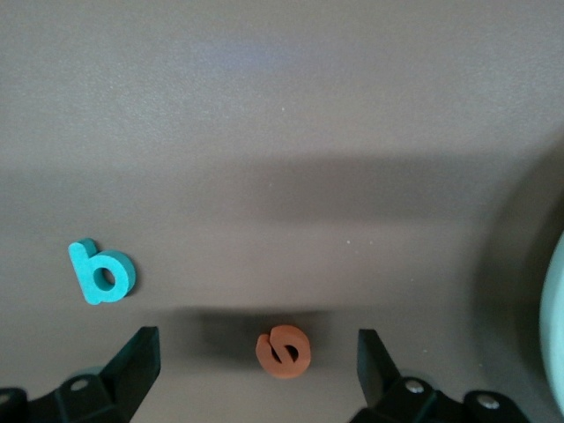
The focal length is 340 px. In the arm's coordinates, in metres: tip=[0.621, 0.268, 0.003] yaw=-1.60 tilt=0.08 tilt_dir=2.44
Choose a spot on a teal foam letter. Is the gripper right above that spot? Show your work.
Teal foam letter: pixel (89, 262)
Going straight down, the gripper lands at: (263, 330)
Offset right in the image ≈ -0.079 m
Offset up in the image ≈ 0.039 m
Image right, in the arm's axes = (cos(yaw), sin(yaw)) = (cos(-1.60), sin(-1.60)) = (-0.029, -1.000)
Image up, in the arm's axes = (-sin(yaw), cos(yaw)) = (1.000, -0.029)
Move = offset right * image right + offset up * image up = -0.079 * (-0.029, -1.000) + 0.039 * (1.000, -0.029) = (0.041, 0.078) m
Goal = tip + move = (0.621, 0.268) + (0.041, 0.078) = (0.662, 0.346) m
Length of the move = sqrt(0.041^2 + 0.078^2) = 0.088 m
Lined up (within 0.02 m)? 0.088 >= 0.02, so no
